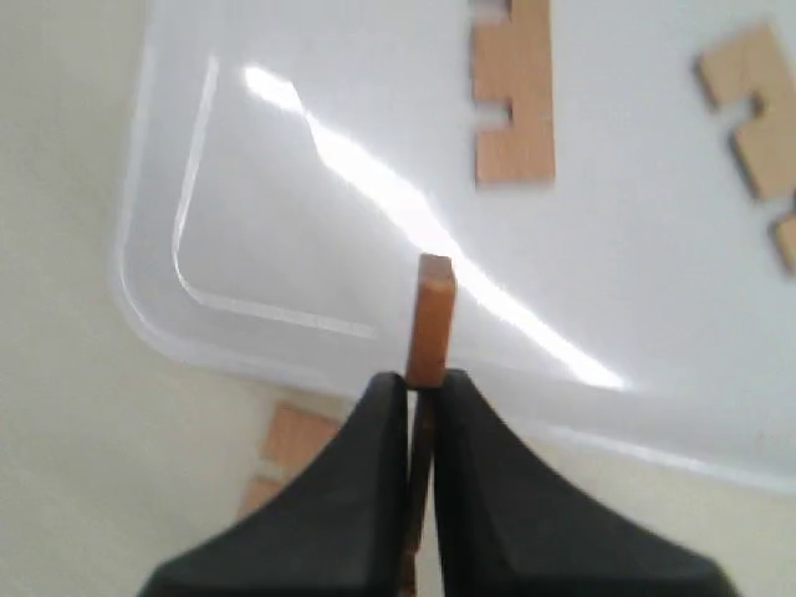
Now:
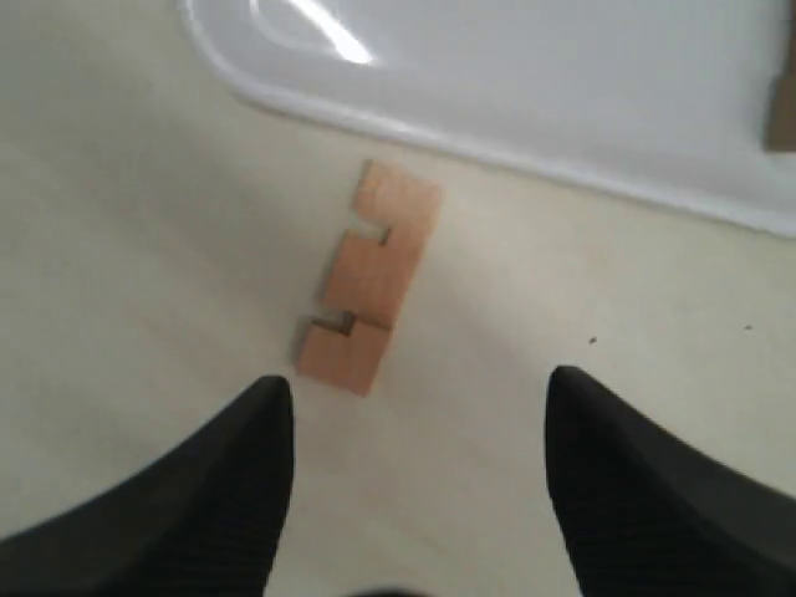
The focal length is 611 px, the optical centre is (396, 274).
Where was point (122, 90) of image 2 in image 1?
[55, 338]
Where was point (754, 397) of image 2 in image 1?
out of view
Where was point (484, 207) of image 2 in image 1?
hidden
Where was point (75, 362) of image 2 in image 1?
out of view
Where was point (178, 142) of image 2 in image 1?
[101, 381]
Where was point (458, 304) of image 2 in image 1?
hidden
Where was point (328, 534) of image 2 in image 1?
out of view
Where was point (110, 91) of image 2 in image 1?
[45, 339]
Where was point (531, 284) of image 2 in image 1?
hidden
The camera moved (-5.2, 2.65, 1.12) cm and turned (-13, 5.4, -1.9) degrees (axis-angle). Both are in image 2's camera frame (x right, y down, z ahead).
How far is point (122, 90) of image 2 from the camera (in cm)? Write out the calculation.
Same point in image 1: (55, 338)
Lens distortion: small
Without the rotation = (55, 338) rotated by (13, -5.4, 1.9) degrees = (-26, 185)
Parallax in x = -26 - 122 = -148 px
Pixels from centre = -26 - 396 = -422 px
Depth = (focal length * move right - pixels from centre * move ahead) / parallax = (611 * (-5.2) - (-422) * 1.12) / (-148) = (-3177.2 - (-472.64)) / (-148) = -2704.56 / (-148) = 18.3 cm
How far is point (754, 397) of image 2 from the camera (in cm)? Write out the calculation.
Same point in image 1: out of view, so can't triangulate
Depth ~ 22.5 cm
